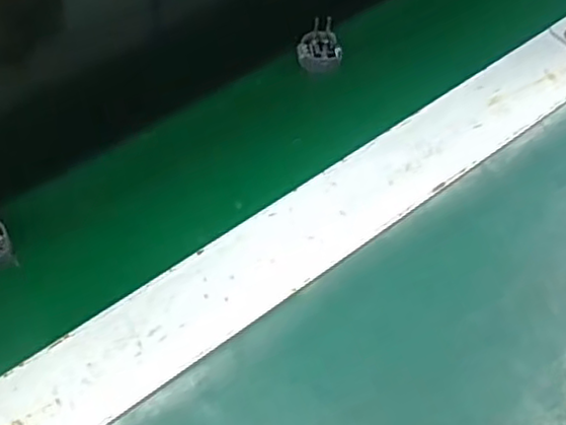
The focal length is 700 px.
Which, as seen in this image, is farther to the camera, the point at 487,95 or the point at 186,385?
the point at 487,95

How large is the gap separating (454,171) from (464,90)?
0.071 metres

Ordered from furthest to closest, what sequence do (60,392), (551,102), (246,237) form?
(551,102) → (246,237) → (60,392)

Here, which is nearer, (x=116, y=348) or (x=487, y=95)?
(x=116, y=348)

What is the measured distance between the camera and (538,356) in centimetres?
35.4

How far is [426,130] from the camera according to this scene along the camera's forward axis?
0.429m

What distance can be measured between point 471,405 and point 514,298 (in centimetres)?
6.4

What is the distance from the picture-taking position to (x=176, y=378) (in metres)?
0.341

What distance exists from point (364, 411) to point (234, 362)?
0.219 feet

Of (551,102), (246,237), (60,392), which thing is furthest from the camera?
(551,102)

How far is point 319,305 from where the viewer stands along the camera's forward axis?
1.200 feet

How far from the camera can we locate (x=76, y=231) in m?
0.407

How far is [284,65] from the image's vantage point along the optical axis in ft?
1.571

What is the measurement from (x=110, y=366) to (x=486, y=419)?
18.2 cm

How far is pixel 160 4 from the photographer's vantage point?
3.304 ft

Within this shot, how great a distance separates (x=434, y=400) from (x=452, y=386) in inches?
0.44

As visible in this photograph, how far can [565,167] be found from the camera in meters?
0.424

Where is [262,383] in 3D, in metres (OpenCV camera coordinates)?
(-0.010, 0.083, 0.342)

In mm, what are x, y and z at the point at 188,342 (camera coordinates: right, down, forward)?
(-48, 65, 352)

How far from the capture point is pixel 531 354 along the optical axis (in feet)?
1.162

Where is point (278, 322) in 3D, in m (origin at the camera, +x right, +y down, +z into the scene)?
(-0.002, 0.056, 0.360)

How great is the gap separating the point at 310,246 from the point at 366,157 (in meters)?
0.071

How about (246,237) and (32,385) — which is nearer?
(32,385)
